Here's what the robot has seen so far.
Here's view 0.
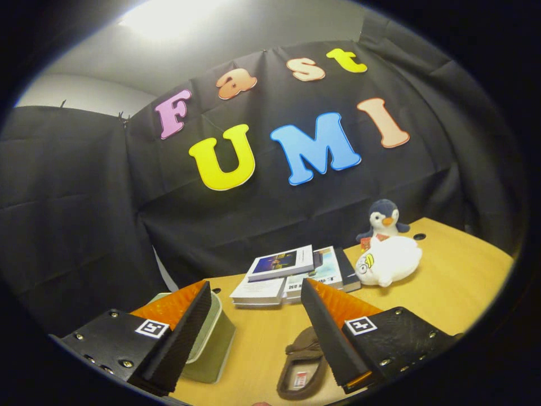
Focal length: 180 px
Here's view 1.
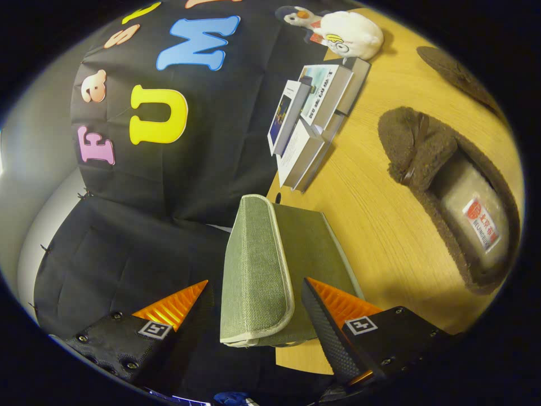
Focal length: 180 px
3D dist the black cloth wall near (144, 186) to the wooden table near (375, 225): 44.3 inches
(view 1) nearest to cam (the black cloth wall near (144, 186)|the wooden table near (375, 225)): The wooden table
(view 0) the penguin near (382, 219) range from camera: 19.6 inches
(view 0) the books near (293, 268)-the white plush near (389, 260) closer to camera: The white plush
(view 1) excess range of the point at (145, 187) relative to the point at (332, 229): 22.3 inches
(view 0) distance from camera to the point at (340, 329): 2.7 inches
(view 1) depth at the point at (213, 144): 29.8 inches
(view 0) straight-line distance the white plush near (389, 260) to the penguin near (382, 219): 6.4 inches
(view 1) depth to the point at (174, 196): 37.9 inches
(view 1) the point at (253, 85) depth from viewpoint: 22.7 inches
